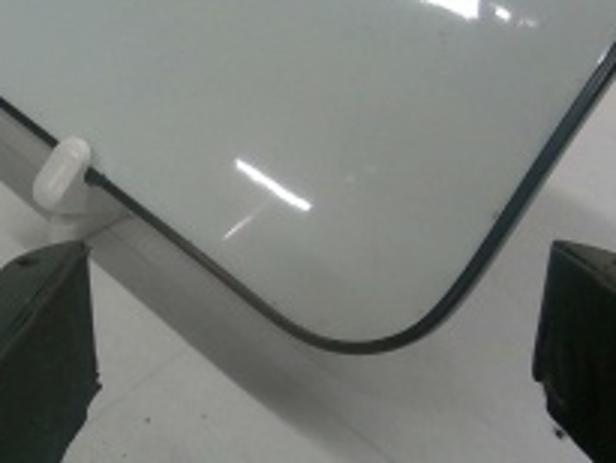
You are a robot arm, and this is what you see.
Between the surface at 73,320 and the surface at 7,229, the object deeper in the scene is the surface at 7,229.
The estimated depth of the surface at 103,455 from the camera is 15.8 centimeters.
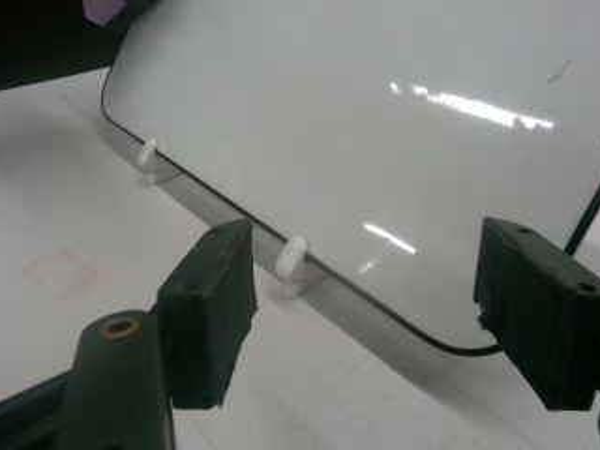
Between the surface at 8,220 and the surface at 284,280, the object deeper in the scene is the surface at 8,220.
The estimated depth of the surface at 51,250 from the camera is 27.5 centimeters.
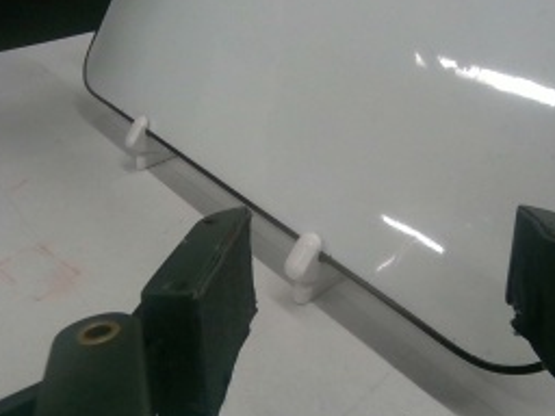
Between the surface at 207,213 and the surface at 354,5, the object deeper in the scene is the surface at 207,213.
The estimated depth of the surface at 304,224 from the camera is 22.4 centimeters.
